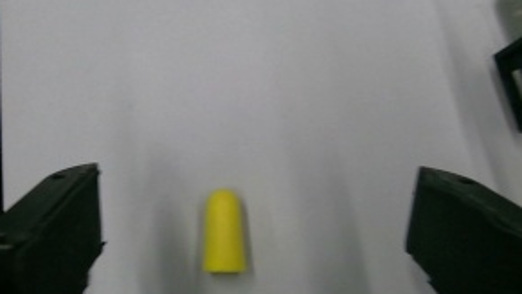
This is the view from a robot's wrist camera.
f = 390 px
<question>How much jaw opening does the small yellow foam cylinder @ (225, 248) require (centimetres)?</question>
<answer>1.1 centimetres.</answer>
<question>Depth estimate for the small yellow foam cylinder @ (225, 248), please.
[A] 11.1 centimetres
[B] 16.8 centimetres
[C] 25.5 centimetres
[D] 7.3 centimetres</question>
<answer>A</answer>
